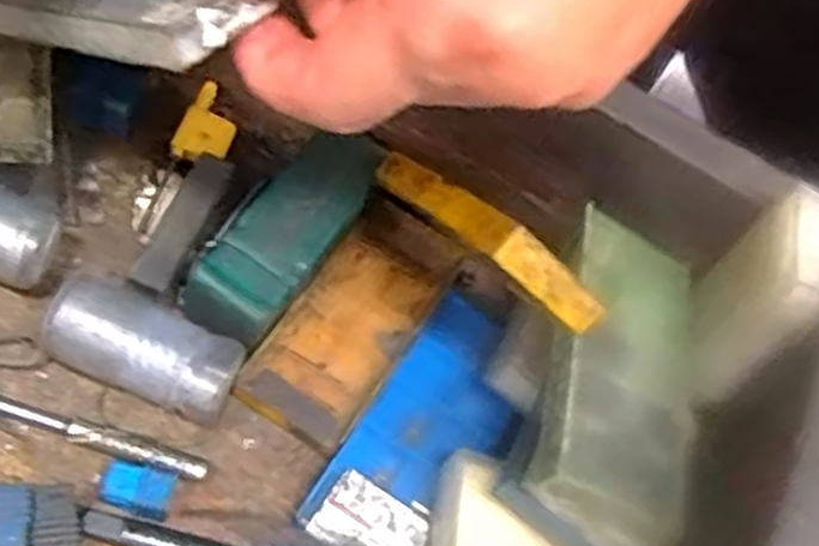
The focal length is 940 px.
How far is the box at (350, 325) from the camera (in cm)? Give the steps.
Endpoints: (419, 219), (276, 425)
True size ≈ 8.2 cm
Size in the image = √((419 - 276)² + (425 - 219)²) = 251 px
Depth = focal length × true size / size in the image = 940 × 8.2 / 251 = 30.7 cm
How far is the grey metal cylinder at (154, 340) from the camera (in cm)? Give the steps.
Endpoints: (50, 302), (232, 386)
True size ≈ 5.8 cm
Size in the image = √((232 - 50)² + (386 - 302)²) = 200 px
Depth = focal length × true size / size in the image = 940 × 5.8 / 200 = 27.3 cm
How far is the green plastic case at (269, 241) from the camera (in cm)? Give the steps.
Endpoints: (361, 136), (205, 328)
True size ≈ 7.8 cm
Size in the image = √((361 - 205)² + (328 - 136)²) = 247 px
Depth = focal length × true size / size in the image = 940 × 7.8 / 247 = 29.7 cm
